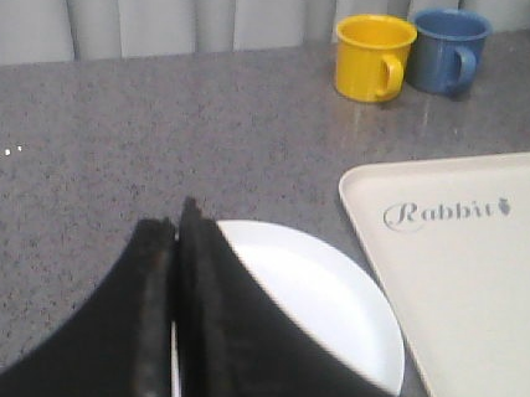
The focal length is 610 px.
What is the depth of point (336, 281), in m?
0.412
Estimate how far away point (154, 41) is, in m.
0.716
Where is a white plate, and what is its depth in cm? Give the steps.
Pixel: (328, 302)
Endpoints: (254, 221), (403, 370)
Size in the image = √((403 − 254)² + (370 − 221)²) = 211 px
Actual size ≈ 14.1 cm
Depth = focal length × actual size ÷ size in the image = 610 × 14.1 ÷ 211 = 40.8 cm
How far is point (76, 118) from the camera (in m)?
0.615
